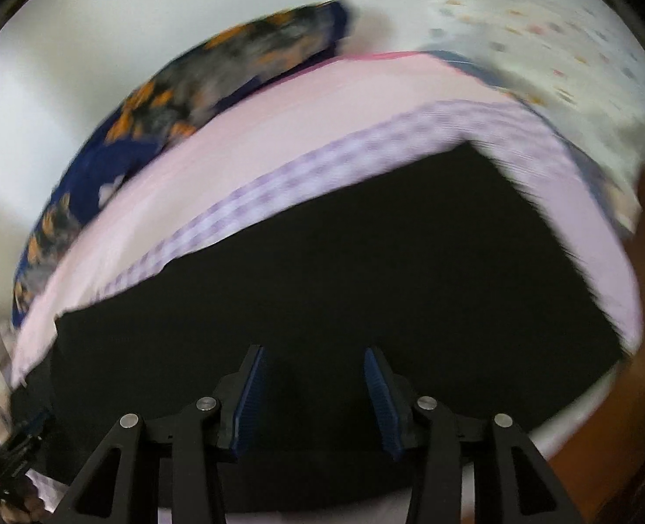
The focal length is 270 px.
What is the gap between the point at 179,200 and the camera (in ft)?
0.730

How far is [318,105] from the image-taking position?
0.238 metres

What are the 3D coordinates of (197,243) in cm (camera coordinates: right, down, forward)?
(-9.5, -1.6, 18.9)

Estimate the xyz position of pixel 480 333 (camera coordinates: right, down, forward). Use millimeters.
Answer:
(74, 32, 107)

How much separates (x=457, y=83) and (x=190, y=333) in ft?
1.152

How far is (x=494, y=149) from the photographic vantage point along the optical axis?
165mm

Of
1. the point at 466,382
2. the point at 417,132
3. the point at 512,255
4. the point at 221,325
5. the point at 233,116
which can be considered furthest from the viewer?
the point at 233,116

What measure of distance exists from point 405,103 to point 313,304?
20.5cm

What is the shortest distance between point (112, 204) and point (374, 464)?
16.50 inches

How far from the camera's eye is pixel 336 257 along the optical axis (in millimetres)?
151

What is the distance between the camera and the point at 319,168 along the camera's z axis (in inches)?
7.52

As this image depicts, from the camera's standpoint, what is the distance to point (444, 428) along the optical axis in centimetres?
5.9

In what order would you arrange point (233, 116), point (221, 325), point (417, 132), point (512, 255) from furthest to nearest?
1. point (233, 116)
2. point (417, 132)
3. point (221, 325)
4. point (512, 255)

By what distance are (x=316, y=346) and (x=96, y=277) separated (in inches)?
10.46

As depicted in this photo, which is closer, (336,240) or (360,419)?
(360,419)

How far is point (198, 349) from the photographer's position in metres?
0.145

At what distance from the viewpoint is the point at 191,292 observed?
0.551ft

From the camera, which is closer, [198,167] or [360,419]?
[360,419]

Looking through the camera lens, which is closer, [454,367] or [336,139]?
[454,367]

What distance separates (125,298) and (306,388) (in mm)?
181

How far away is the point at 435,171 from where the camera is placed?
16.6 cm

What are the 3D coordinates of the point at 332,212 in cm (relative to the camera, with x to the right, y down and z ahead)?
(0.6, -3.1, 16.9)

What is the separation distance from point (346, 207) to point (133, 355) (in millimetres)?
188
